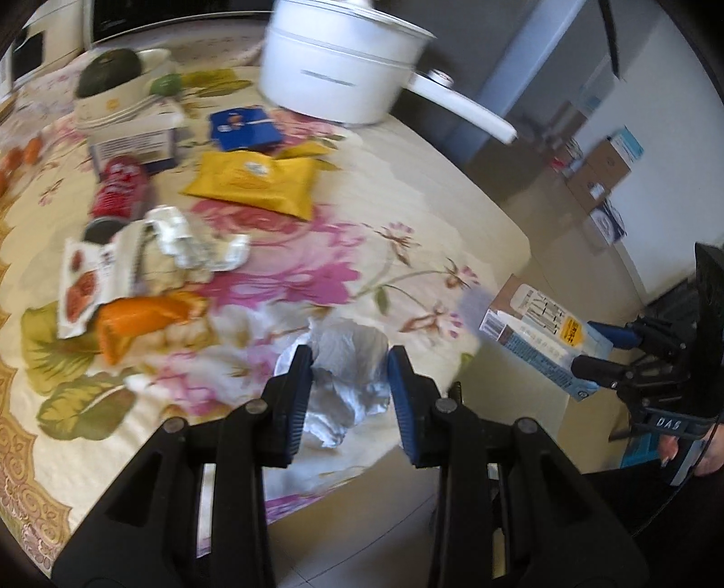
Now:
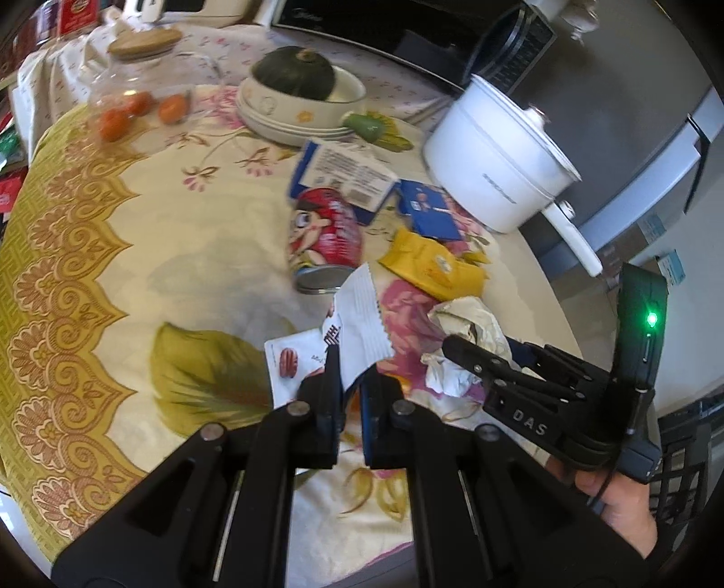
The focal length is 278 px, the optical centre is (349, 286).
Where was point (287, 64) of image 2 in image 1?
[95, 72]
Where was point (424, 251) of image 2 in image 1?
[229, 164]
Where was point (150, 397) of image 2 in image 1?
[23, 369]
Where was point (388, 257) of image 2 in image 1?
[192, 184]
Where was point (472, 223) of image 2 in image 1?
[319, 125]
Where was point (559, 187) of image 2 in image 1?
[404, 50]
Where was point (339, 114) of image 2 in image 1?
[141, 87]
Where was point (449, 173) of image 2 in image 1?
[275, 88]
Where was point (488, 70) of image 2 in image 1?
out of view
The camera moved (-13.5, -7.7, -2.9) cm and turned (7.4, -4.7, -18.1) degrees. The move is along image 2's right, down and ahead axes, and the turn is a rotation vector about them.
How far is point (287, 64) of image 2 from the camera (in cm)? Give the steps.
Match in image 1: (95, 72)
Lens distortion: too large to triangulate
Depth ≈ 22.4 cm
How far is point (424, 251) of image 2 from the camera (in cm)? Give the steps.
Match in image 1: (229, 164)
Lens distortion: too large to triangulate
Depth ≈ 27.7 cm
